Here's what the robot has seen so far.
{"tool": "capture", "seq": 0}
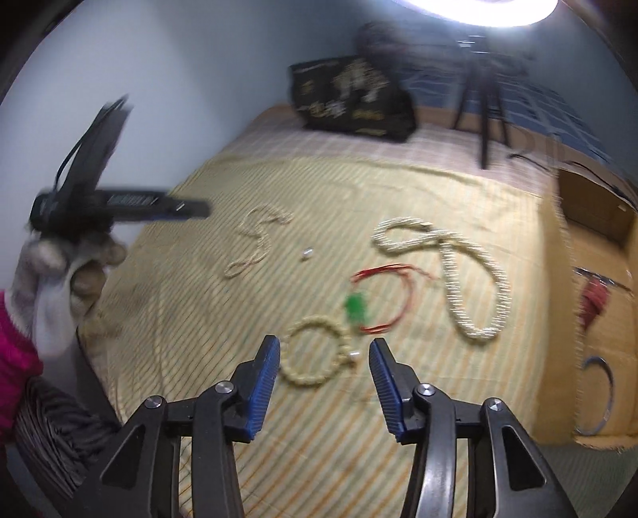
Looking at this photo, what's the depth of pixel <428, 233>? 216 millimeters
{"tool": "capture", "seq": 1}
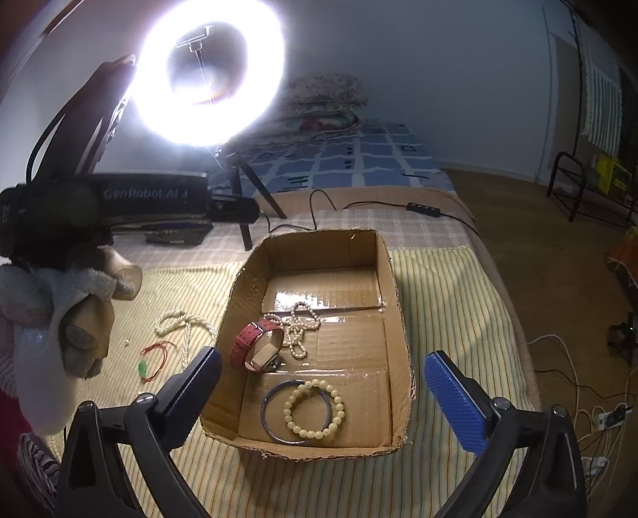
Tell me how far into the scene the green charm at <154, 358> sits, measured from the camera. 282 millimeters
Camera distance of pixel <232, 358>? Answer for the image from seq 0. 209 millimeters
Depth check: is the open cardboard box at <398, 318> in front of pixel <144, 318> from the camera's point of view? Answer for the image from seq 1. yes
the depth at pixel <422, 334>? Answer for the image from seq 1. 263 millimeters
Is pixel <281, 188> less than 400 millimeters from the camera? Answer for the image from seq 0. yes
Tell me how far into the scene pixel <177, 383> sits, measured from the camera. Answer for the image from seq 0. 206 millimeters
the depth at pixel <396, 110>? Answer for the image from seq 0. 293 millimeters
